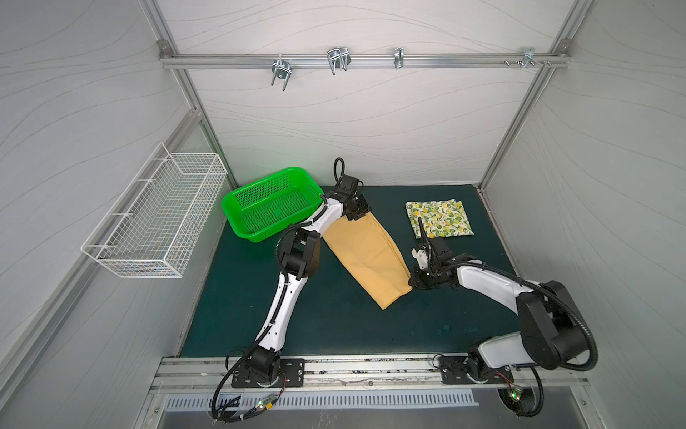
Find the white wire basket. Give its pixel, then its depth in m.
(172, 201), 0.756 m
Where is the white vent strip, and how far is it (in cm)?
(407, 398), 71.7 cm
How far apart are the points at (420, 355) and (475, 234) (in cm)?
52.7
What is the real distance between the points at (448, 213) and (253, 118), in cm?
88.0
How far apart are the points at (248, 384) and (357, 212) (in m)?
0.62
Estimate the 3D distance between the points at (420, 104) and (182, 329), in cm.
113.8
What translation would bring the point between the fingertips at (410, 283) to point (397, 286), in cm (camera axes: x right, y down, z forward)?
-4.7, 0.5, -1.3
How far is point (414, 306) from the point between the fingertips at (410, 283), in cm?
7.5
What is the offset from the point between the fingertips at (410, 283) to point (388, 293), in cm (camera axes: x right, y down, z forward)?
-8.0, 2.7, -2.6
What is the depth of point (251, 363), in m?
0.65
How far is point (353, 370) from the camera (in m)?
0.77
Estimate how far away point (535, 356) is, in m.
0.47
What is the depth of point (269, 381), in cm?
67.0
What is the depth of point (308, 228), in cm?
69.2
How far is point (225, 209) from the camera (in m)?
1.04
